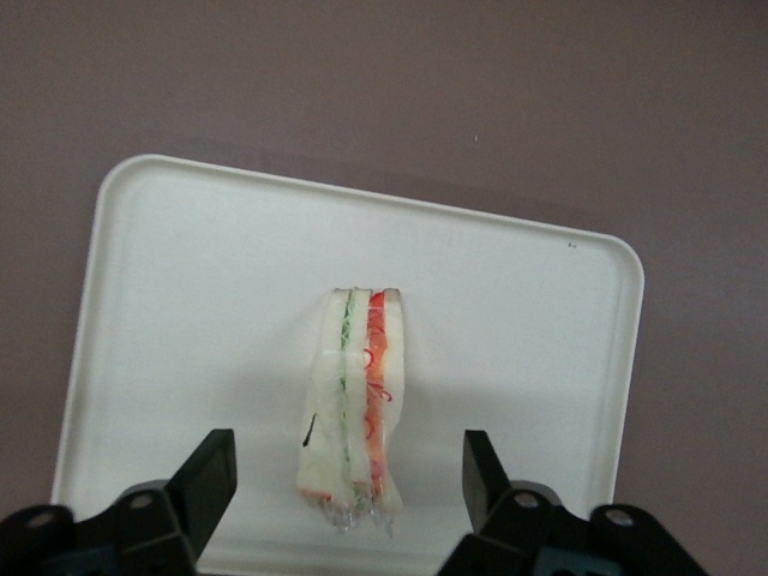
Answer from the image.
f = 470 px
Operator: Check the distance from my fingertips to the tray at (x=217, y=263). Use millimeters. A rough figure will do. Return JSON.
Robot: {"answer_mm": 189}
